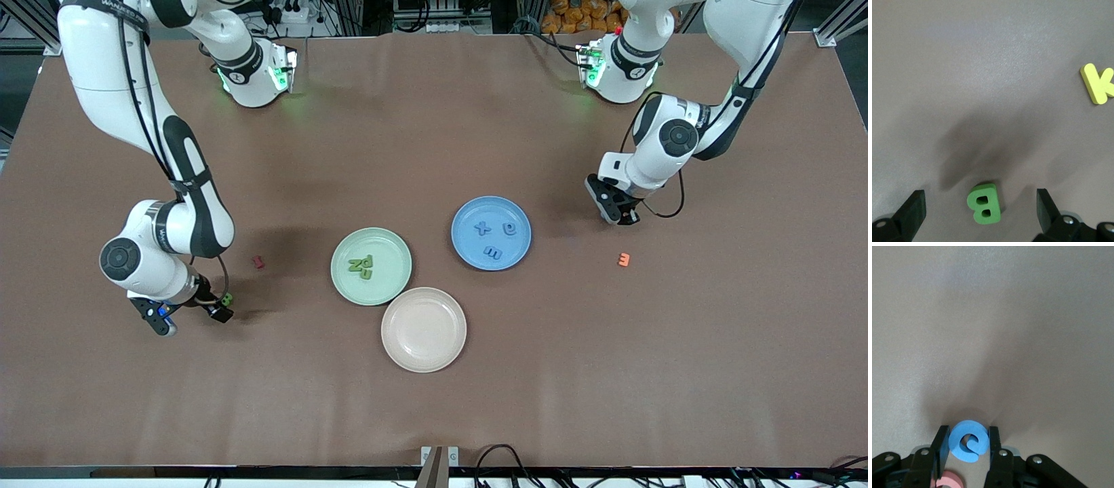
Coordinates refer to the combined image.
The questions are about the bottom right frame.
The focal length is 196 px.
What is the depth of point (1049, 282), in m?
0.143
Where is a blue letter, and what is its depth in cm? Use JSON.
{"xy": [968, 441], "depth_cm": 14.9}
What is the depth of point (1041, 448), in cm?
15.9
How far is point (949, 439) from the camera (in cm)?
15.0
